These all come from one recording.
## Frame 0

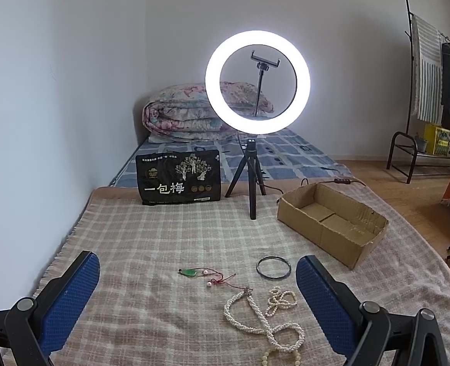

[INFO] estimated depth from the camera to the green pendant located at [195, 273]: 43.2 centimeters
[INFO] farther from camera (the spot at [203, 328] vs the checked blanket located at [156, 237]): the checked blanket located at [156, 237]
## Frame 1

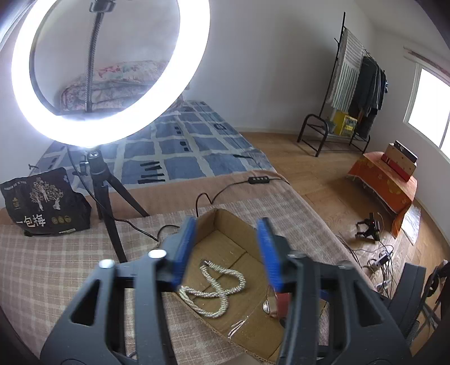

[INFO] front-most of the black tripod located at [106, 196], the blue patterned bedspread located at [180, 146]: the black tripod
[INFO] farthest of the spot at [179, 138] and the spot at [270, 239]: the spot at [179, 138]
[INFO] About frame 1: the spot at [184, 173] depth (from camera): 51.1 centimeters
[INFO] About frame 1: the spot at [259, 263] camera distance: 29.7 centimeters
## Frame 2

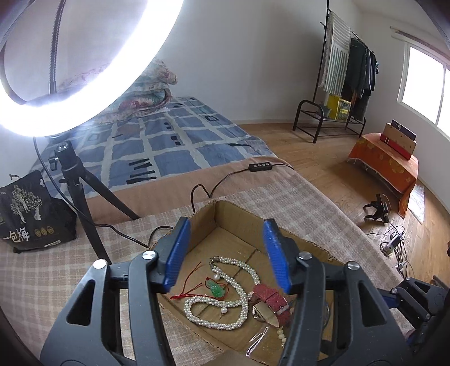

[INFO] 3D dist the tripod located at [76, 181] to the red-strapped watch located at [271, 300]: 26.5 centimeters
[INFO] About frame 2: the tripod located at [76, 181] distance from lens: 15.5 centimeters
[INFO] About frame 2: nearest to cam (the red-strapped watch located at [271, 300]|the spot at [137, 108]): the red-strapped watch located at [271, 300]
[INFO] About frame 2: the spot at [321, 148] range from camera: 148.0 centimeters
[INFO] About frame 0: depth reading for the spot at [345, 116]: 186.5 centimeters
